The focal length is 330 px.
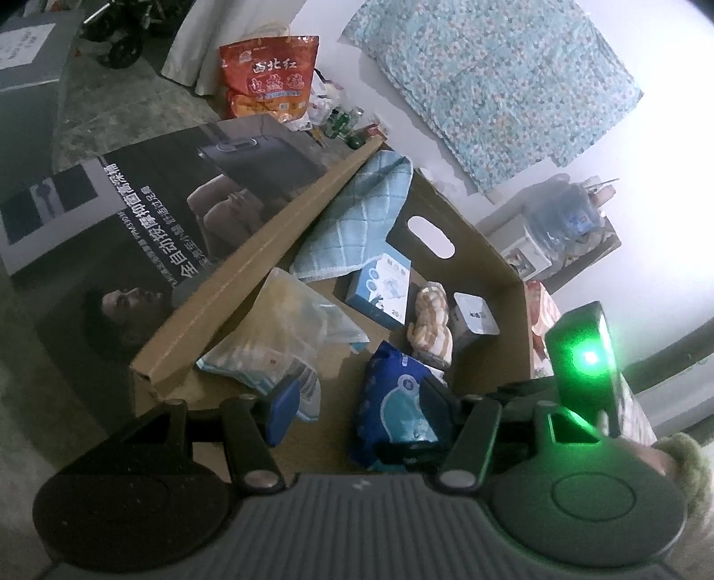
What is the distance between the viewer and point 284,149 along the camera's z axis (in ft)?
1.726

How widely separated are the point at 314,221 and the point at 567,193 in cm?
162.0

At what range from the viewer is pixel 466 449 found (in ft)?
0.232

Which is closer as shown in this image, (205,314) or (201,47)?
(205,314)

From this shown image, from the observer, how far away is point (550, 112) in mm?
1276

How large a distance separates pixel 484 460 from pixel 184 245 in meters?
0.362

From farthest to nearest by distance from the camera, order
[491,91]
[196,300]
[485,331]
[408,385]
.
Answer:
1. [491,91]
2. [485,331]
3. [408,385]
4. [196,300]

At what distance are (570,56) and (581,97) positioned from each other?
222mm

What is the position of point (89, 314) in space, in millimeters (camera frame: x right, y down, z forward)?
(-248, 9, 232)

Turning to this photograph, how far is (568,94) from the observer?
117.7cm

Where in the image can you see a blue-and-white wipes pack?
(393,401)

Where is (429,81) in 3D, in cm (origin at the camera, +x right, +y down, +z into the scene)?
(34.3, -110.6, 136.9)

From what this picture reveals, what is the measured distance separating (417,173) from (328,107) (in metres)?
1.344

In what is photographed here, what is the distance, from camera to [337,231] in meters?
0.320

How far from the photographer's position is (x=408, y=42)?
4.099 feet

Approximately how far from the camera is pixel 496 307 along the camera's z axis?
17.12 inches

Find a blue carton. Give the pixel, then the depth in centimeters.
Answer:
[383, 290], 37.3 centimeters

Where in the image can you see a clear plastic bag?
(285,330)

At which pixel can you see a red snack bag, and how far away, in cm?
(267,75), 103.7 cm

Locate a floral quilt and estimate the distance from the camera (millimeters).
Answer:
(491, 80), 1277 millimeters

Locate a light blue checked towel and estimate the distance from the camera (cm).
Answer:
(361, 214), 32.9 cm

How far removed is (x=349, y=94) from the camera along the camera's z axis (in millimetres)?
1536
